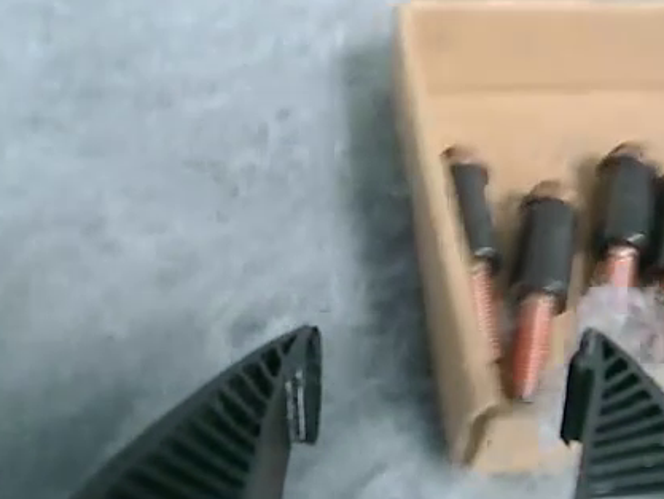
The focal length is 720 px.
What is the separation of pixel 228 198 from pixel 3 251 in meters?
0.07

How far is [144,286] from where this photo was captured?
0.21 m

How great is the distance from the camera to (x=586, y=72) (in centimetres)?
26.7

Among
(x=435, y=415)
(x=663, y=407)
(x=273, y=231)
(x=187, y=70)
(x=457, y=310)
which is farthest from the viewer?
(x=187, y=70)

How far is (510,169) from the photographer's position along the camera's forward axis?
247 millimetres

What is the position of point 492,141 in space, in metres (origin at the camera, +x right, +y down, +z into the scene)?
(0.058, -0.039, 0.255)

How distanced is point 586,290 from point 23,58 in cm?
21.8

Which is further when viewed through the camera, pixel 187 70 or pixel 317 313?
pixel 187 70

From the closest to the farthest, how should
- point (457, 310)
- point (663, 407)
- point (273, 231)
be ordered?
1. point (663, 407)
2. point (457, 310)
3. point (273, 231)

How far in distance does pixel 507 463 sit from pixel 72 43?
0.22 metres

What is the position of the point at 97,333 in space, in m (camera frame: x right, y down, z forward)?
(-0.064, 0.023, 0.205)

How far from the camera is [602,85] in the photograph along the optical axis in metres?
0.27

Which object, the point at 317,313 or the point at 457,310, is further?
the point at 317,313

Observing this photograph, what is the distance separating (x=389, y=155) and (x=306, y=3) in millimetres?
94

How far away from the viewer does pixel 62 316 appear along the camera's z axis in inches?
8.20

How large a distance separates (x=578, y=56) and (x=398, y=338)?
133 millimetres

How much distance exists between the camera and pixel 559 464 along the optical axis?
0.18 m

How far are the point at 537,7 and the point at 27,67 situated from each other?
7.33 inches

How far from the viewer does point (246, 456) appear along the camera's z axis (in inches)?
3.89

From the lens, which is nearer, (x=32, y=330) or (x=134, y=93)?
(x=32, y=330)

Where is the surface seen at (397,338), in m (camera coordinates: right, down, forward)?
(0.019, 0.026, 0.207)

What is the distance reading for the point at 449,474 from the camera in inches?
7.27

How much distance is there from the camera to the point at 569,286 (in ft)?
0.67
